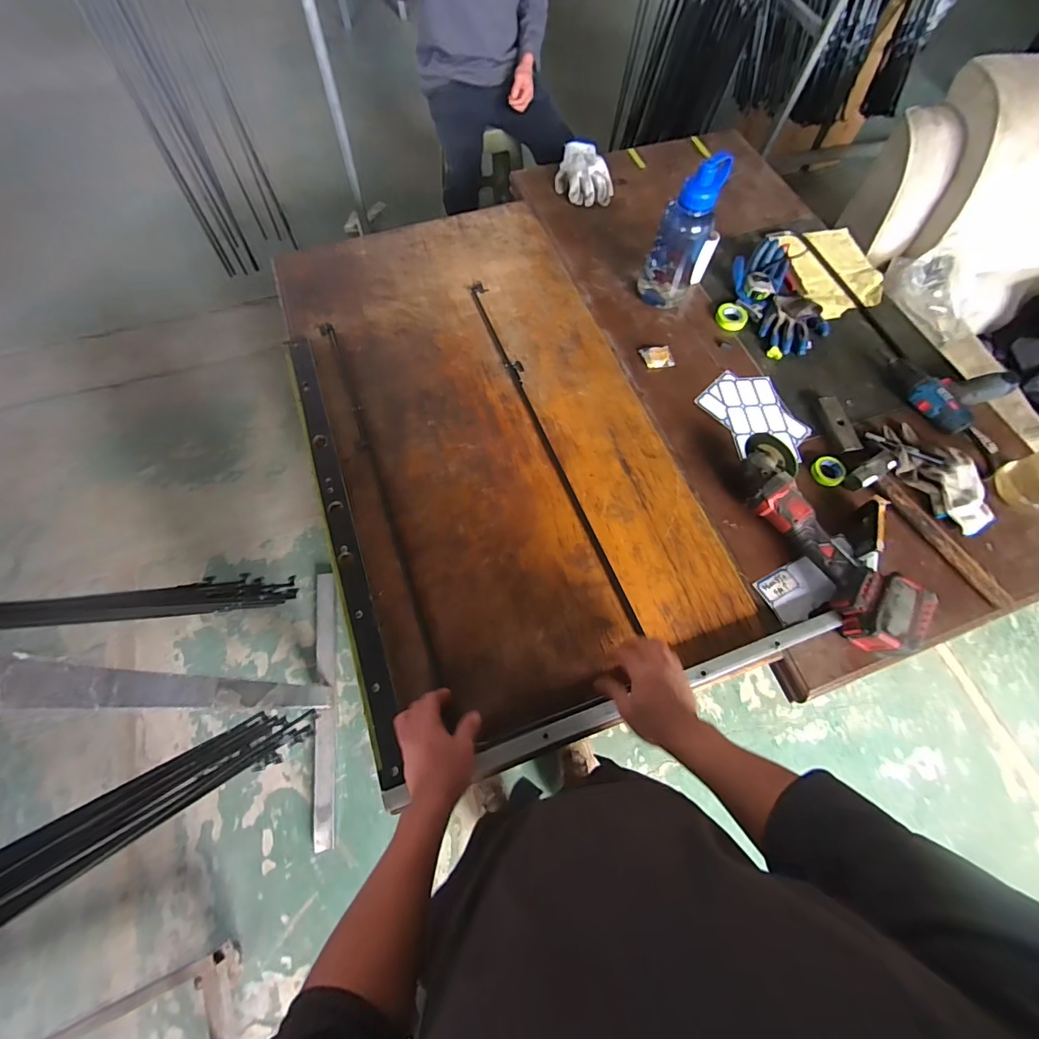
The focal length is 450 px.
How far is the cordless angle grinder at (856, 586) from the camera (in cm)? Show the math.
Endpoints: (744, 462), (924, 640)
True span ≈ 42.5 cm
Span in pixels = √((924 - 744)² + (640 - 462)²) = 253 px
Depth = focal length × true span / span in pixels = 450 × 42.5 / 253 = 75.6 cm
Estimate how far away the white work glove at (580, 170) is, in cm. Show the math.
Endpoints: (584, 141), (584, 207)
True span ≈ 16.6 cm
Span in pixels = 207 - 141 = 66 px
Depth = focal length × true span / span in pixels = 450 × 16.6 / 66 = 113.2 cm
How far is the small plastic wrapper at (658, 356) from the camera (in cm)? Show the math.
Endpoints: (639, 357), (673, 357)
True span ≈ 7.0 cm
Span in pixels = 673 - 639 = 34 px
Depth = focal length × true span / span in pixels = 450 × 7.0 / 34 = 92.6 cm
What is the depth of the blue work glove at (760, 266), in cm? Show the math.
Endpoints: (765, 237), (764, 302)
True span ≈ 14.8 cm
Span in pixels = √((765 - 764)² + (302 - 237)²) = 65 px
Depth = focal length × true span / span in pixels = 450 × 14.8 / 65 = 102.5 cm
